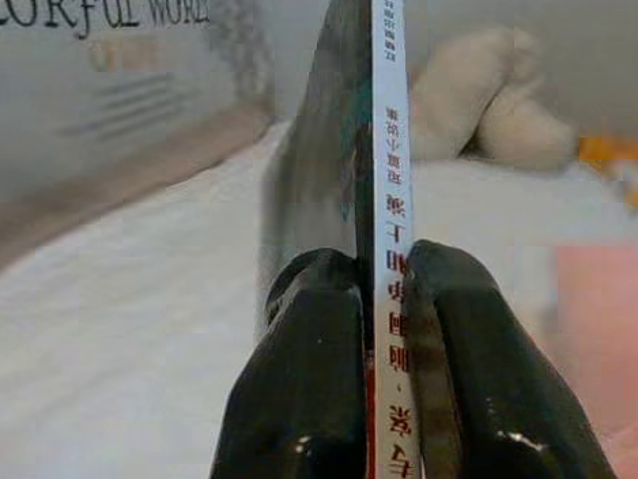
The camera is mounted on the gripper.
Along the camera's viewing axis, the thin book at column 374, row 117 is 10.4 centimetres out.
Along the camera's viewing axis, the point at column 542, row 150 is 103.2 centimetres out.
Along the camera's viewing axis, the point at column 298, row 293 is 7.8 centimetres out.
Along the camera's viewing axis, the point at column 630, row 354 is 32.6 centimetres out.
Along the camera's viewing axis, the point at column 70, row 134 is 70.9 centimetres out.
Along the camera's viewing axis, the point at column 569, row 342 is 38.2 centimetres out.
